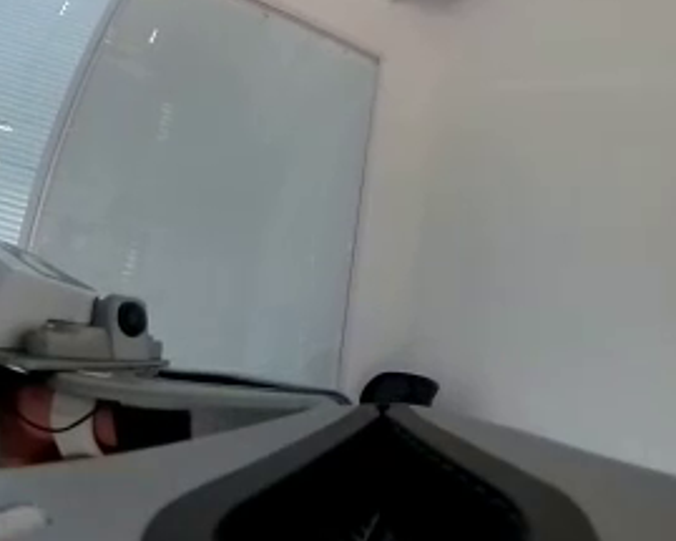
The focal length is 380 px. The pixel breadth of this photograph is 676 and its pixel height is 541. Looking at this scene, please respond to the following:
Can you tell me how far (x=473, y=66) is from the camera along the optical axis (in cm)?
139.7

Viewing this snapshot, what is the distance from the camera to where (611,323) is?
0.83 meters

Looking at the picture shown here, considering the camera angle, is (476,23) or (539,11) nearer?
(539,11)

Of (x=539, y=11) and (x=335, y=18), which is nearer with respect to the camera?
(x=539, y=11)

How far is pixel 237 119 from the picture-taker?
1246mm

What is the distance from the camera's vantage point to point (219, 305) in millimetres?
1225

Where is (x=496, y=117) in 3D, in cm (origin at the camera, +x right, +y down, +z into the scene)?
(59.0, -57.0, 126.2)

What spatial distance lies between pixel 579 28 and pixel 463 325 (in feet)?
3.64

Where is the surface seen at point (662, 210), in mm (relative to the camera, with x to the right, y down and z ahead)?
(783, -126, 718)

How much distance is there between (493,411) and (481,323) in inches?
11.69

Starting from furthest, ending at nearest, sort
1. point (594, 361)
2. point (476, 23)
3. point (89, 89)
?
point (476, 23)
point (89, 89)
point (594, 361)

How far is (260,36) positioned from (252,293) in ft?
3.13

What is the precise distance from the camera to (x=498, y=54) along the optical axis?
1269 millimetres

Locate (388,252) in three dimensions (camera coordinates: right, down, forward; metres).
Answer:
(0.204, -0.070, 1.530)

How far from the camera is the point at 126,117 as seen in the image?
1082 millimetres

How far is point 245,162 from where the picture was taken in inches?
49.63

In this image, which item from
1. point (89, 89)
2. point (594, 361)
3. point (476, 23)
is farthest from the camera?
point (476, 23)

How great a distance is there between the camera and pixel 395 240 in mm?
1546

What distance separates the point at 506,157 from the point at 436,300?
618mm

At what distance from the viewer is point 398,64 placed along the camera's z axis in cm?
157.0

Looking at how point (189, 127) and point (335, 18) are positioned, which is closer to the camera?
point (189, 127)

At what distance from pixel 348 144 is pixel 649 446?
1.39m

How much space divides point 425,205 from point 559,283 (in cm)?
74.9
